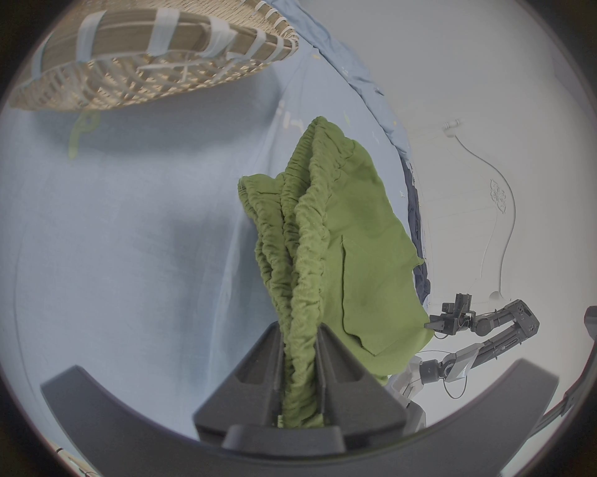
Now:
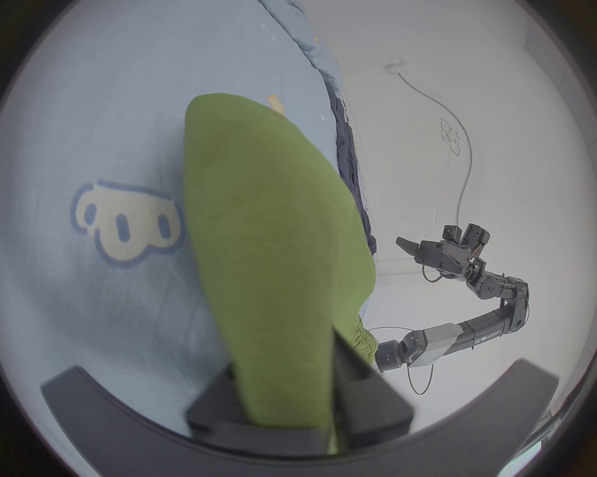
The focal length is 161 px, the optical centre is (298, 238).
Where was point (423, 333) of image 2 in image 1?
[456, 352]
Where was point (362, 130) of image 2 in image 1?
[425, 190]
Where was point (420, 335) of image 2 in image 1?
[453, 354]
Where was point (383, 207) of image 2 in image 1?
[439, 258]
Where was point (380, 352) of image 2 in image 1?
[423, 365]
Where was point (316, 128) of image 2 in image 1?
[399, 205]
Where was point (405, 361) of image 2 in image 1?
[442, 374]
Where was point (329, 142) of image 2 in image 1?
[405, 211]
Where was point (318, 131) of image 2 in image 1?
[400, 206]
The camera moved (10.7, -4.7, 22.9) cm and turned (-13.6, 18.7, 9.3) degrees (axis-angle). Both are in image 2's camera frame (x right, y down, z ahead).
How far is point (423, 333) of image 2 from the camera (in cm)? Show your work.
Same point in image 1: (456, 352)
Lens distortion: too large to triangulate
Estimated depth ~ 32.6 cm
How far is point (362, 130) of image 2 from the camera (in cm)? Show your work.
Same point in image 1: (425, 190)
Lens distortion: too large to triangulate
Estimated depth ~ 80.2 cm
